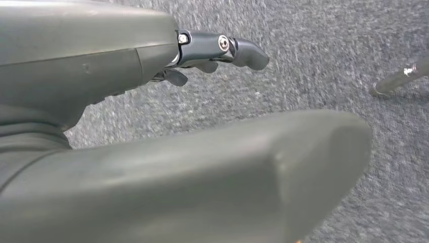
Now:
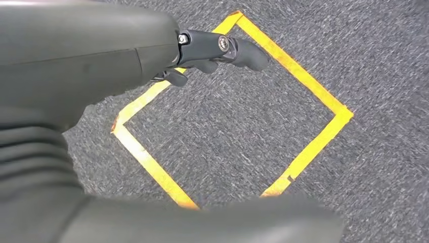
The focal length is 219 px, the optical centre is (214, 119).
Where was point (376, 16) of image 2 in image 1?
out of view
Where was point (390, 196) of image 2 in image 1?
out of view
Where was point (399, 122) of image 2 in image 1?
out of view
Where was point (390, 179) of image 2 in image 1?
out of view
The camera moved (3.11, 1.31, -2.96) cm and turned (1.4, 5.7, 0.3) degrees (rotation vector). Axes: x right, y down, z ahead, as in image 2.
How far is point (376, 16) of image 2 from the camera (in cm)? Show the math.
In image 1: out of view, so can't triangulate
Depth by eye ≈ 67.4 cm
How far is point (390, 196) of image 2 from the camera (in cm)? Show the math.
In image 1: out of view, so can't triangulate
Depth by eye ≈ 57.6 cm
